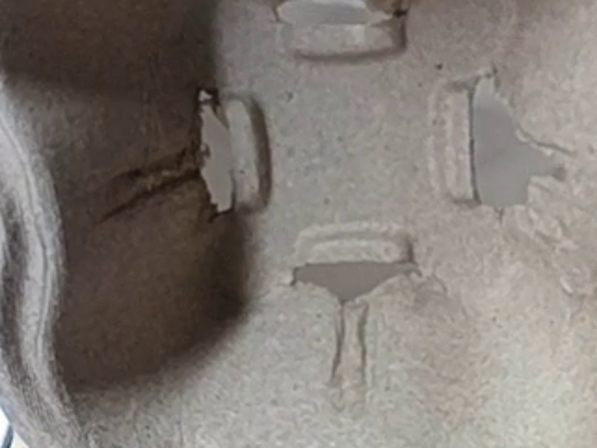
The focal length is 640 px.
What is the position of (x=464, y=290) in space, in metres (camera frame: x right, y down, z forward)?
(0.028, 0.011, 0.108)

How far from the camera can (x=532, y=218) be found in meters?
0.10

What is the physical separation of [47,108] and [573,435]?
0.278 ft

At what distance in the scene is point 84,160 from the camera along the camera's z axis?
0.283ft

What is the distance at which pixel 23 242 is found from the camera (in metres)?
0.08

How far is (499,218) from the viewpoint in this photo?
4.19 inches

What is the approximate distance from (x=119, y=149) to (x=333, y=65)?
1.51 inches

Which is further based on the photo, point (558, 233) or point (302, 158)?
point (302, 158)

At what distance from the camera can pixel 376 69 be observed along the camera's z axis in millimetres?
105

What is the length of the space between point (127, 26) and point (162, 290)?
41mm

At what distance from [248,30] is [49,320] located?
56 mm

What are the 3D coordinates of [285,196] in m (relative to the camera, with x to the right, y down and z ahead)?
(-0.002, -0.005, 0.115)

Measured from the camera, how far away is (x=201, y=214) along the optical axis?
11.0cm

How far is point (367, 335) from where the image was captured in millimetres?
104

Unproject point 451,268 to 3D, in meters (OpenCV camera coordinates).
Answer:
(0.027, 0.008, 0.110)

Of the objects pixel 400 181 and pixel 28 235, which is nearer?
pixel 28 235

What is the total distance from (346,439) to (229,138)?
5.4 cm

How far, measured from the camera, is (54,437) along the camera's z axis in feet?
0.27

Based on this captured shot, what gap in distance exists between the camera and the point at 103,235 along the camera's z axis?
0.09 meters

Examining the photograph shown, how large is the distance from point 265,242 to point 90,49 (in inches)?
1.89
